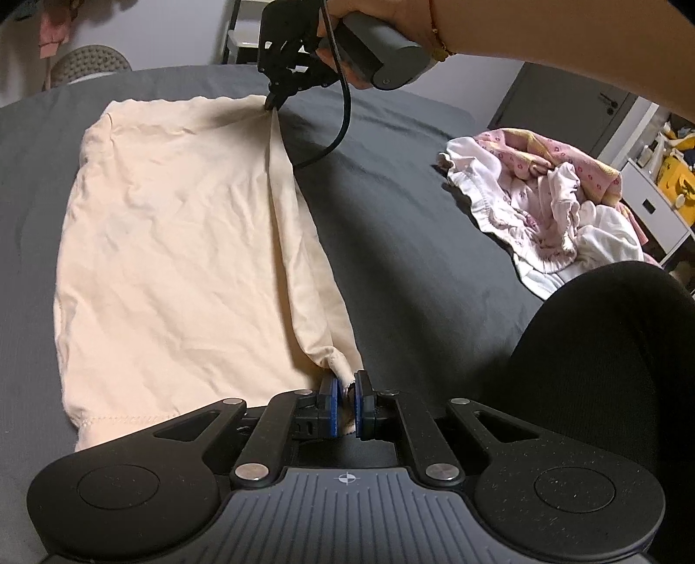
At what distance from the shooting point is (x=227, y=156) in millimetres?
247

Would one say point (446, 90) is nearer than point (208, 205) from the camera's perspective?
No

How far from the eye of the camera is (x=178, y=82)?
1.074 feet

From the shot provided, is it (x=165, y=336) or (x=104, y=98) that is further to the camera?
(x=104, y=98)

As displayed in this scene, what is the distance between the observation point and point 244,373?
15.1 centimetres

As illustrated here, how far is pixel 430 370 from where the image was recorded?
19.5 cm

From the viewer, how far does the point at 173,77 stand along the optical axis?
0.335 m

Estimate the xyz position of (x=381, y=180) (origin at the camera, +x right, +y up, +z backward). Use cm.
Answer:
(3.4, 11.9, -30.6)

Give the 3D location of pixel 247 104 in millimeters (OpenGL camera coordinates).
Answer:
(-118, 232, -321)

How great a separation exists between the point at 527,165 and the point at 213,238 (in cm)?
37.7

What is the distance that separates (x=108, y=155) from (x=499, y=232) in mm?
393

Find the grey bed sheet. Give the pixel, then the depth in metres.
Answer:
[413,243], 0.260 metres

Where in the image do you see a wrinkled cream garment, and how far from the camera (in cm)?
[174,243], 17.9 cm

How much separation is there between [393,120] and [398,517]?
493 millimetres

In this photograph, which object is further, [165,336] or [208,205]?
[208,205]

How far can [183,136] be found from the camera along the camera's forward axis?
251 mm

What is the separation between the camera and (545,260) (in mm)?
317

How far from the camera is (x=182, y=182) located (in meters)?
0.213

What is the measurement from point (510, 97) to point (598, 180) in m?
2.356
